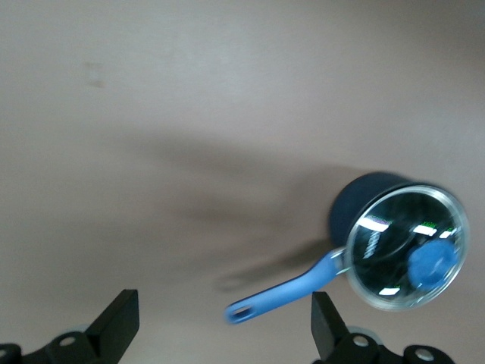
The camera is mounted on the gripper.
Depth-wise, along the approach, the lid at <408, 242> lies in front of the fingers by 21.5 centimeters.
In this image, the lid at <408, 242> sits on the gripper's right.
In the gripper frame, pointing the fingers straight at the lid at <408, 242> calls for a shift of 22.3 centimeters right and 3.1 centimeters down.
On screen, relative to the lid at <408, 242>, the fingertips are lower.
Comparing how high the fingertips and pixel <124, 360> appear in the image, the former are higher.
